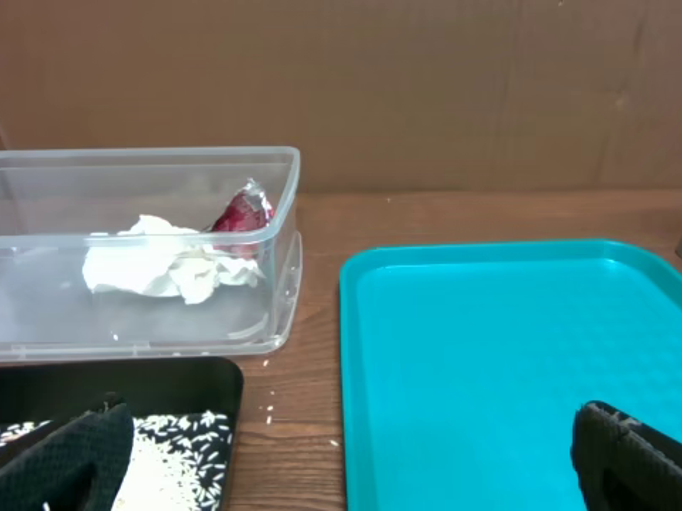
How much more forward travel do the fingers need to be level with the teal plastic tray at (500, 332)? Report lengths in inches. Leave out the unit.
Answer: 9.2
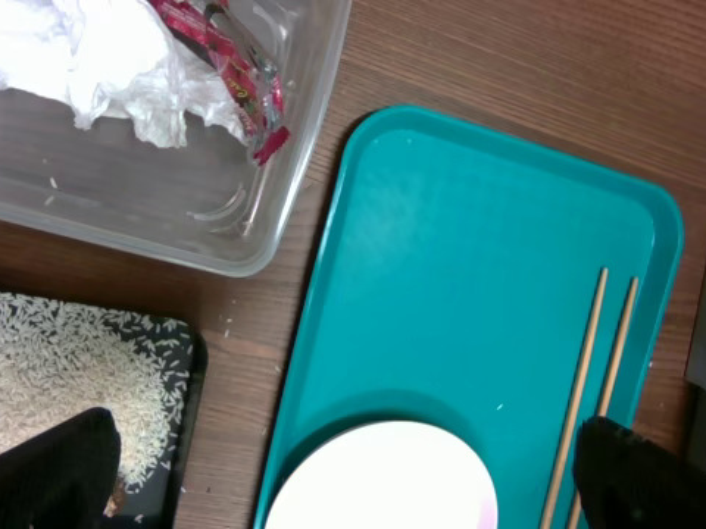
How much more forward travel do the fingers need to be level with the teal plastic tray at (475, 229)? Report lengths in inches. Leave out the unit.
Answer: 11.0
